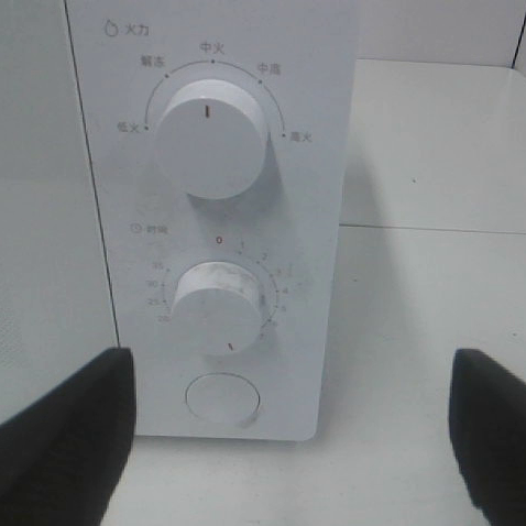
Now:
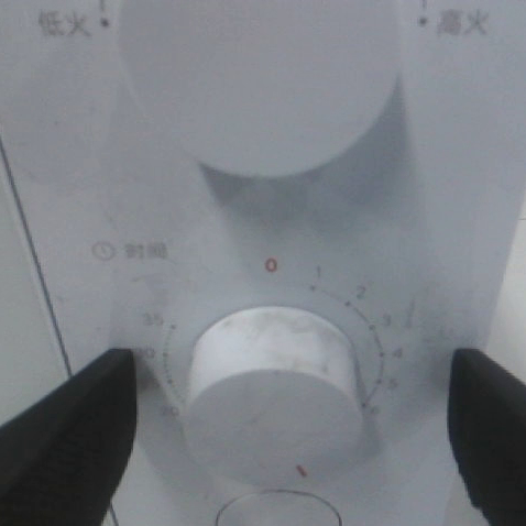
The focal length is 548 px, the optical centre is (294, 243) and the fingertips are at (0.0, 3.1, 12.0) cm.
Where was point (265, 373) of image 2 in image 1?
[211, 290]
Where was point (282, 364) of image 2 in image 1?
[220, 286]
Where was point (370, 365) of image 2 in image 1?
[271, 297]
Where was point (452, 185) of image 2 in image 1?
[305, 207]
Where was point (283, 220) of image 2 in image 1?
[225, 218]
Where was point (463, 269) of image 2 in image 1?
[314, 246]
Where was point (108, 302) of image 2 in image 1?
[135, 254]
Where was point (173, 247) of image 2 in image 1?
[170, 228]
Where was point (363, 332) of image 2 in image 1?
[266, 278]
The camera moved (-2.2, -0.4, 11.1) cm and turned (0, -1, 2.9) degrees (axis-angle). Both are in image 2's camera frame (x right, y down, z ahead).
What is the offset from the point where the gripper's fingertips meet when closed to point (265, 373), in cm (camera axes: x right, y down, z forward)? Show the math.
In image 1: (211, 290)
Lens distortion: small
With the camera's turn undone = (211, 290) rotated by (0, 1, -2.9) degrees = (223, 294)
Parallax in y = 294 − 373 = -79 px
Pixels from centre = 294 − 243 = 51 px
Depth = (focal length × move down − pixels from centre × move ahead) ÷ parallax = (548 × (-0.4) − 51 × 11.1) ÷ (-79) = (-219.2 − 566.1) ÷ (-79) = -785.3 ÷ (-79) = 9.9 cm
Right of the camera = (x − centre x) × depth ÷ focal length = (265 − 294) × 9.9 ÷ 548 = -0.5 cm
Down from the camera = (y − centre y) × depth ÷ focal length = (373 − 243) × 9.9 ÷ 548 = 2.3 cm
Offset = (right, down, depth) − fingertips = (-0.5, 2.3, 9.9) − (0.0, 3.1, 12.0) = (-0.5, -0.8, -2.1) cm
Between the fingers? maybe
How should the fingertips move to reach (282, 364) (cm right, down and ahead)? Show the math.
In image 1: (220, 286)
Lens distortion: small
With the camera's turn undone = (220, 286) rotated by (0, 1, -2.9) degrees = (232, 289)
Parallax in y = 289 − 364 = -75 px
Pixels from centre = 289 − 243 = 46 px
Depth = (focal length × move down − pixels from centre × move ahead) ÷ parallax = (548 × (-0.4) − 46 × 11.1) ÷ (-75) = (-219.2 − 510.6) ÷ (-75) = -729.8 ÷ (-75) = 9.7 cm
Right of the camera = (x − centre x) × depth ÷ focal length = (282 − 294) × 9.7 ÷ 548 = -0.2 cm
Down from the camera = (y − centre y) × depth ÷ focal length = (364 − 243) × 9.7 ÷ 548 = 2.1 cm
Offset = (right, down, depth) − fingertips = (-0.2, 2.1, 9.7) − (0.0, 3.1, 12.0) = (-0.2, -1.0, -2.3) cm
Between the fingers? maybe
